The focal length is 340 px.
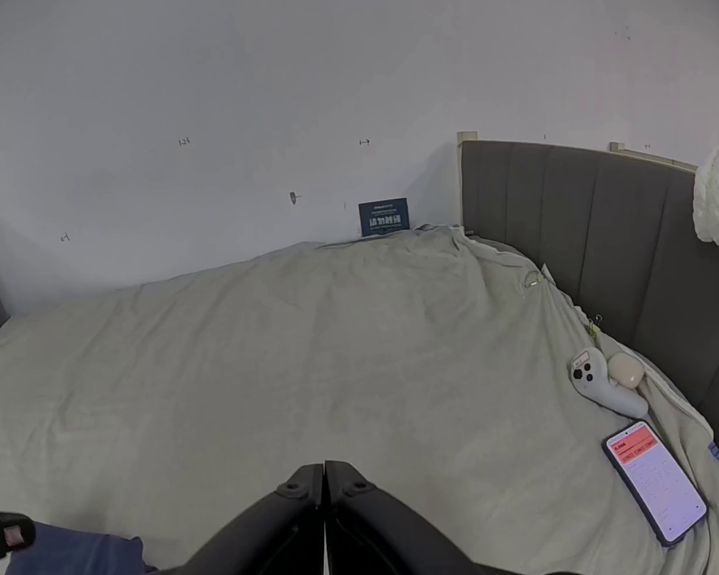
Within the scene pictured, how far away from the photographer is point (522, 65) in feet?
3.422

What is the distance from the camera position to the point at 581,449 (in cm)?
32.1

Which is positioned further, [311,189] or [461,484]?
[311,189]

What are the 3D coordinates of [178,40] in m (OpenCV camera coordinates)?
(-0.593, -0.878, 0.848)

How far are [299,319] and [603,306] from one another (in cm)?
58.2

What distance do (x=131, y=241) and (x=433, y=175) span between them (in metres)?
1.174

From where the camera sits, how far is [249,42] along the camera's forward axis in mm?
905

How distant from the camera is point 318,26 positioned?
3.017 feet

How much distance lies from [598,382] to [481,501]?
0.233 meters

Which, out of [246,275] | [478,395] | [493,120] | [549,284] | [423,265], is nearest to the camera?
[478,395]

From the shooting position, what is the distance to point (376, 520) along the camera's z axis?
6.5cm

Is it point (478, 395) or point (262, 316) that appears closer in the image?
point (478, 395)

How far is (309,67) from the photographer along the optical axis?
38.41 inches

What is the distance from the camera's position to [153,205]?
106.7 cm

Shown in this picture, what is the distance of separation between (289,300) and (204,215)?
1.984 ft

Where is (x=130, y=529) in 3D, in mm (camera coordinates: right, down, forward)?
(-274, 289, 268)

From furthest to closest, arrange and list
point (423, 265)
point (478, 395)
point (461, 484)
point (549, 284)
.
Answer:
point (423, 265) → point (549, 284) → point (478, 395) → point (461, 484)

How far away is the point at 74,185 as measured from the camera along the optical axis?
3.160 ft

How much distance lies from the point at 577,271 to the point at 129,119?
1403mm

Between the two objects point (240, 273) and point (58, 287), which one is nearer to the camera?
point (240, 273)

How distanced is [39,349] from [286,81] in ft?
3.823

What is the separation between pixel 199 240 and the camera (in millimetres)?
1148

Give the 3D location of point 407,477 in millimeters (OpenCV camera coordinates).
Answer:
(58, 212, 336)
